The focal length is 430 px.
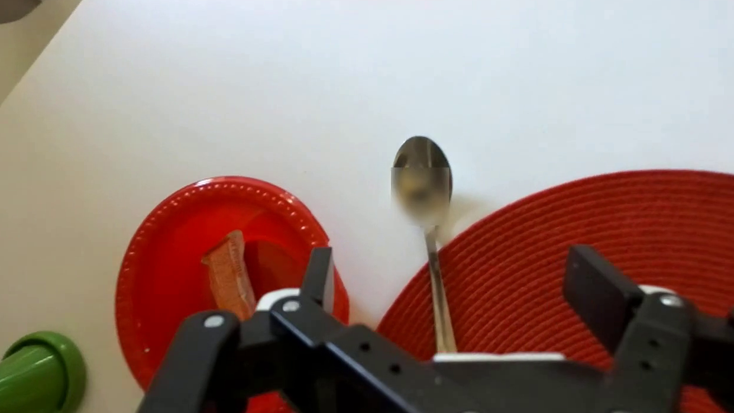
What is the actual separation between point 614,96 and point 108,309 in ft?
1.226

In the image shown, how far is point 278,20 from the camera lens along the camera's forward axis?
1.018ft

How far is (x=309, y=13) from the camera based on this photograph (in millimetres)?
305

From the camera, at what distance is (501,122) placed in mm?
269

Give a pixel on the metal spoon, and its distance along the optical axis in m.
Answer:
(442,299), 0.260 m

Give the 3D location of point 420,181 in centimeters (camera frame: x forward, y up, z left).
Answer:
(25.5, 1.4, -3.1)

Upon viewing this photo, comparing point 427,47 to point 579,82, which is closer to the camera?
point 579,82

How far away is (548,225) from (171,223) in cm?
23.1

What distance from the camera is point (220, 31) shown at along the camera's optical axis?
1.054 feet

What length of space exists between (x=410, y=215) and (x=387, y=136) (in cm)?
5.5

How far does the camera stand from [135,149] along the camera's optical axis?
1.084ft

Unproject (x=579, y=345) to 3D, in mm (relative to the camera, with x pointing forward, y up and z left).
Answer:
(249, -80, -122)

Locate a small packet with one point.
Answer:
[231,275]

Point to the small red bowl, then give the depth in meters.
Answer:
(161, 269), 0.280 meters

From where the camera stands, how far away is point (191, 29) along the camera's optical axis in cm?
32.7

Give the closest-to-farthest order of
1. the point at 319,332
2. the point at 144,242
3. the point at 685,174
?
the point at 319,332 → the point at 685,174 → the point at 144,242

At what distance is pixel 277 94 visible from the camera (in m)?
0.307

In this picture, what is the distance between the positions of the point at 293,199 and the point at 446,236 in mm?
98

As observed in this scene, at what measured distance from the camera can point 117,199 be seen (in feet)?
1.085

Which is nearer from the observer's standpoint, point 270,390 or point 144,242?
point 270,390
